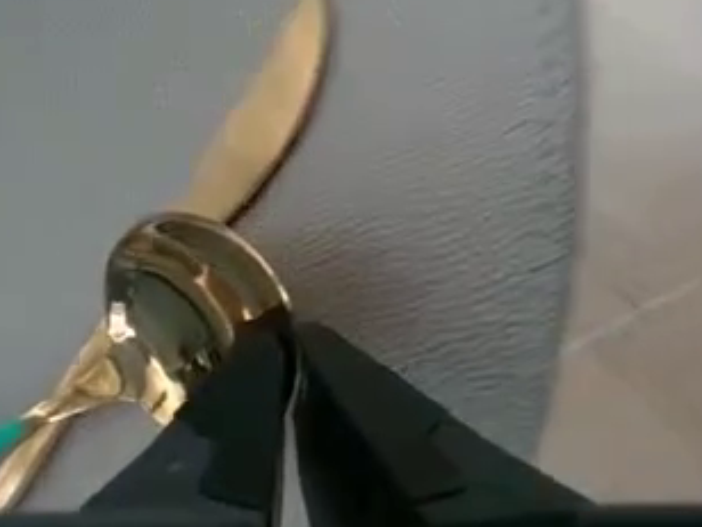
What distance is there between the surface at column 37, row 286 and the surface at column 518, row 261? 10.9 cm.
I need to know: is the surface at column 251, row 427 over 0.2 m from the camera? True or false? False.
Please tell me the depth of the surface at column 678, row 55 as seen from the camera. 10.9 cm.
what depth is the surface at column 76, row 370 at 16.0 cm.
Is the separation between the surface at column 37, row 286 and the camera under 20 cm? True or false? True.
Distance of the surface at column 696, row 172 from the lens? 10.9 cm.
